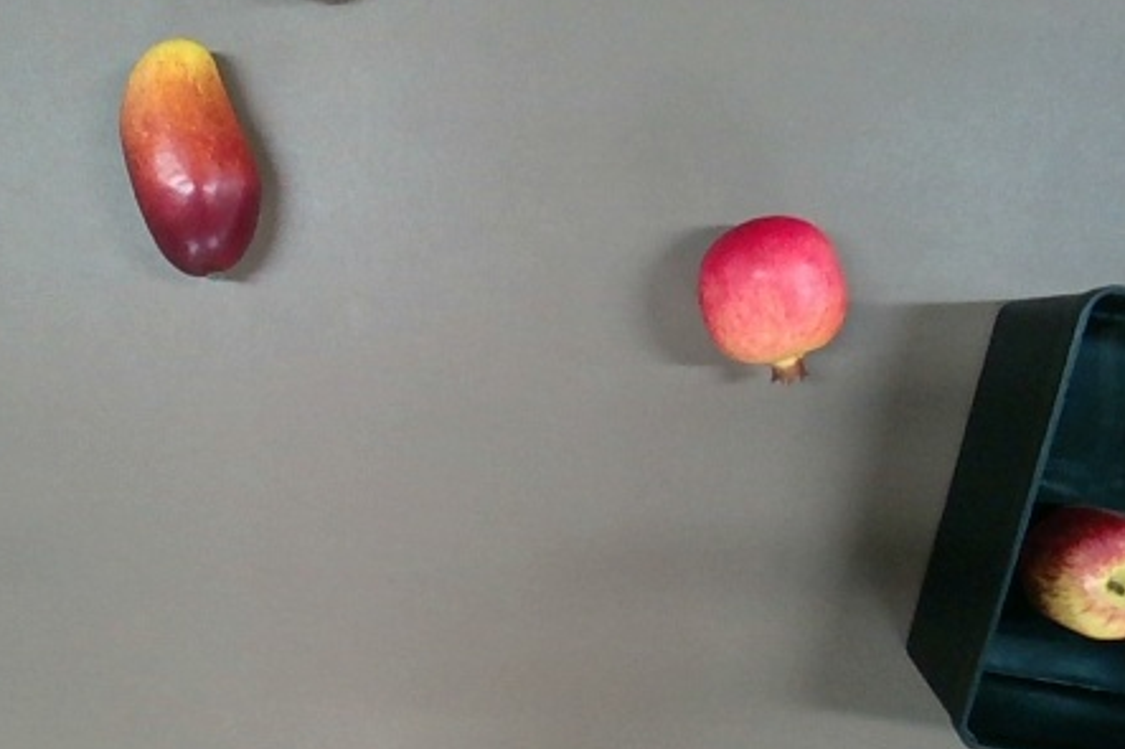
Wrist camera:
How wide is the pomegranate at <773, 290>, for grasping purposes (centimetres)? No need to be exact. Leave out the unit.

8

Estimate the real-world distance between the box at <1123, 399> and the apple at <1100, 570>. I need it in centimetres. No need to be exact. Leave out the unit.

11

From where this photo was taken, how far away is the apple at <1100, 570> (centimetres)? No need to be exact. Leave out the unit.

52

